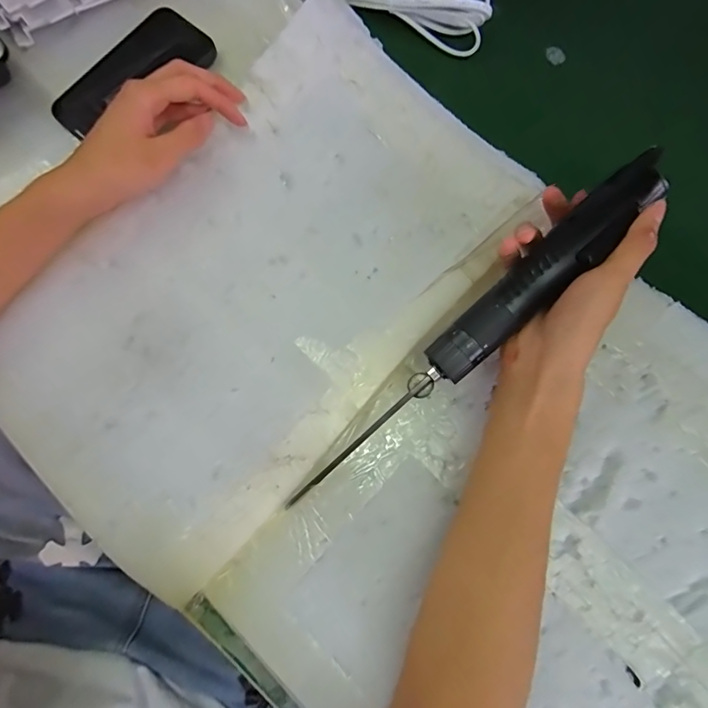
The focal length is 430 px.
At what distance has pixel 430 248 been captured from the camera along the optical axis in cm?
36.6

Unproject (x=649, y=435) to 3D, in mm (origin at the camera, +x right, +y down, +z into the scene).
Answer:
(235, 64, 338)

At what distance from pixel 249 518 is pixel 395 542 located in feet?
0.364

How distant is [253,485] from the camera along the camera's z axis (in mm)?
320

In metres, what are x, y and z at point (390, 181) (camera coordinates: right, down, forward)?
(0.033, -0.157, 0.388)

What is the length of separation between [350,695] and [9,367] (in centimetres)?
36.1

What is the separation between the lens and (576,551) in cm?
32.1

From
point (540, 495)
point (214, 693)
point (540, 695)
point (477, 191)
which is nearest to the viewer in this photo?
point (540, 495)

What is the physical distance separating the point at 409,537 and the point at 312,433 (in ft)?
0.355

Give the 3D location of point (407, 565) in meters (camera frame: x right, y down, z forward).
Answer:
(0.040, 0.158, 0.319)

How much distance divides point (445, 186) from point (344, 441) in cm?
24.2

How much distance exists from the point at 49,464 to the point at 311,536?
8.27 inches

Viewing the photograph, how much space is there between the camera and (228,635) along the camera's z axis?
0.315 metres

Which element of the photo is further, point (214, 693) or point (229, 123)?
point (214, 693)

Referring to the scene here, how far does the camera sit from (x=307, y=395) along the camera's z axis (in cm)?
33.5

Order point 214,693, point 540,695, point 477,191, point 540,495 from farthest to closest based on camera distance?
1. point 214,693
2. point 477,191
3. point 540,695
4. point 540,495

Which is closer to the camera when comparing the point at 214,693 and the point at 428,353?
the point at 428,353

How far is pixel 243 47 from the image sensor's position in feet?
1.401

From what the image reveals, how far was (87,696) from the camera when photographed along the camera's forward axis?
0.374 m

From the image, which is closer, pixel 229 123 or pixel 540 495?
pixel 540 495

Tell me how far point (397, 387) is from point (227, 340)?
145mm

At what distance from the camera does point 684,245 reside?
1.689 feet

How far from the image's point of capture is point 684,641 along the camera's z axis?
0.313 meters
